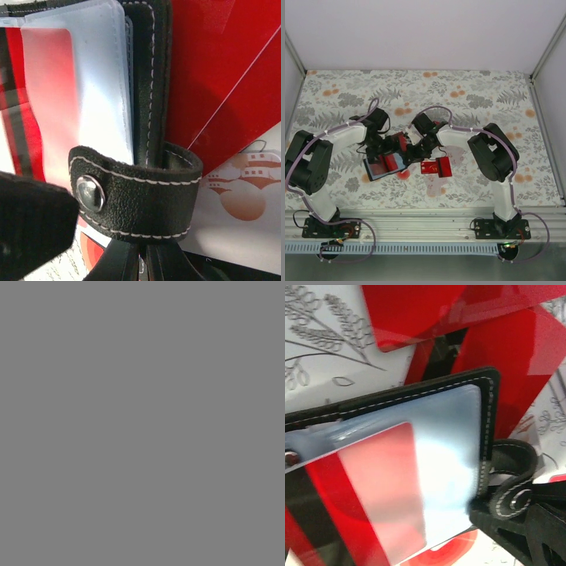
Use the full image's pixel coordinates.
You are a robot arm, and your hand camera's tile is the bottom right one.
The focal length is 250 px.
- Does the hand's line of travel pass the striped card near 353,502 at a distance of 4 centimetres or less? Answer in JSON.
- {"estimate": true}
